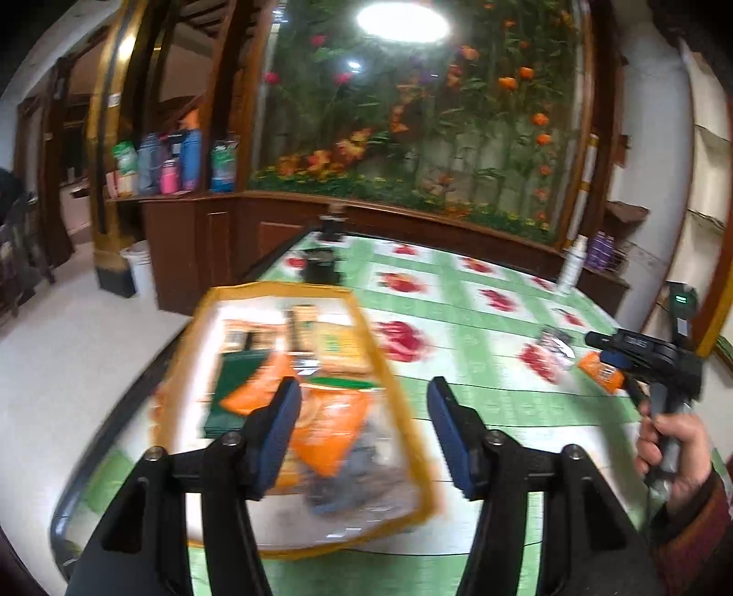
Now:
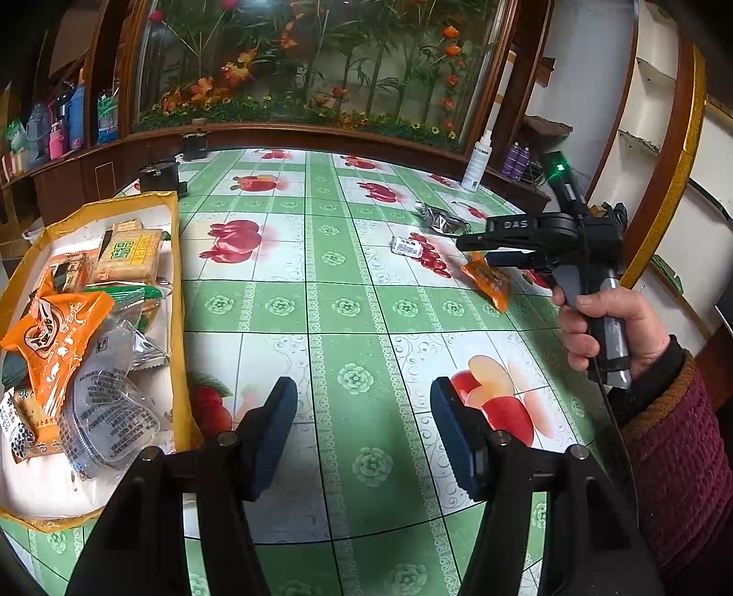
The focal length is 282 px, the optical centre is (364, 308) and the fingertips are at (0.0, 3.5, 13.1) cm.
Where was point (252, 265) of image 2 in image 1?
[421, 366]
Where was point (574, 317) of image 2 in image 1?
[650, 428]
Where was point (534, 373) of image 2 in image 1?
[605, 463]
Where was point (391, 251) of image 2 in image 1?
[514, 360]
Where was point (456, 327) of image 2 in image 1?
[556, 422]
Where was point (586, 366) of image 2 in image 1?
[645, 471]
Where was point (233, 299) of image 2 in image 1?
[413, 393]
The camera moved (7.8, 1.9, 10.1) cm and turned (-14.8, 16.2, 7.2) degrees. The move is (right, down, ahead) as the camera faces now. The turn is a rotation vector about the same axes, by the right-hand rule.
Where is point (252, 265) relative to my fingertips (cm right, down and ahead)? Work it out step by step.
In image 1: (421, 366)
Lens distortion: too large to triangulate
Estimated depth: about 24.4 cm
Right of the camera: about -10.3 cm
Down from the camera: about -3.9 cm
Offset = (right, down, depth) - fingertips = (-10.3, -3.9, 24.4) - (0.0, 3.5, 13.1) = (-10.3, -7.4, 11.3) cm
Between the fingers? no
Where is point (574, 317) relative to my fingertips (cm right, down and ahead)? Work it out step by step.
In image 1: (650, 428)
Lens distortion: too large to triangulate
Estimated depth: about 19.4 cm
Right of the camera: about 18.1 cm
Down from the camera: about 0.8 cm
Offset = (right, down, depth) - fingertips = (18.1, 0.8, 19.4) - (0.0, 3.5, 13.1) = (18.1, -2.7, 6.3) cm
Between the fingers? no
